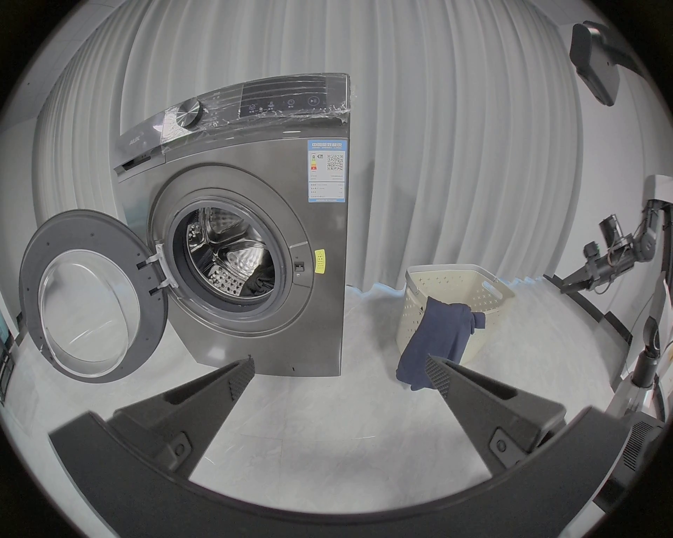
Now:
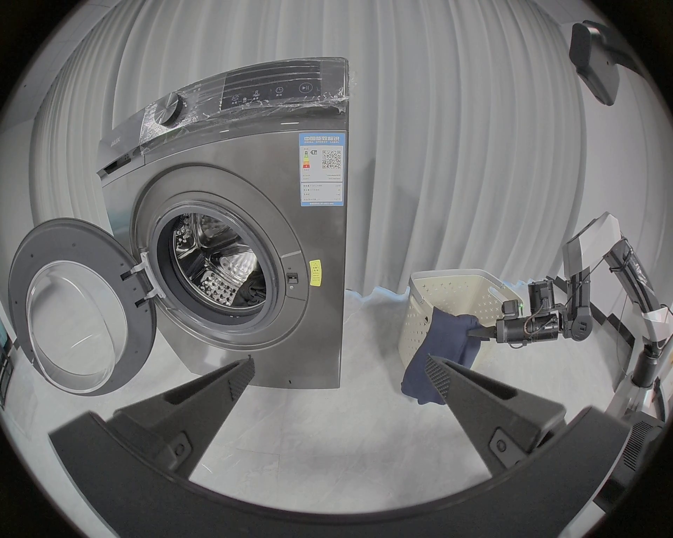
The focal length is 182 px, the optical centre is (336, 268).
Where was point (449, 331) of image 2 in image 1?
[442, 318]
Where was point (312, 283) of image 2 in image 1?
[317, 270]
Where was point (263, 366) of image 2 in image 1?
[268, 354]
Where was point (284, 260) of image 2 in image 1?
[292, 250]
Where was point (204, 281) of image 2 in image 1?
[212, 274]
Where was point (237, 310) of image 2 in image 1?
[245, 299]
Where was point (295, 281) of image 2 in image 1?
[302, 269]
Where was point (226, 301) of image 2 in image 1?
[234, 292]
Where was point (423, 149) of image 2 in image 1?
[420, 151]
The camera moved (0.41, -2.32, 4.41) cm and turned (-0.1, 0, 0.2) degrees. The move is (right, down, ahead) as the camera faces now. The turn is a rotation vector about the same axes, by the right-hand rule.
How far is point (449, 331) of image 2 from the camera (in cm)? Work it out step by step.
Same point in image 1: (442, 318)
Lens distortion: too large to triangulate
Depth by eye ≈ 38.0 cm
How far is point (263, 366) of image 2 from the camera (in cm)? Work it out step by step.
Same point in image 1: (268, 354)
Lens distortion: too large to triangulate
Depth by eye ≈ 48.2 cm
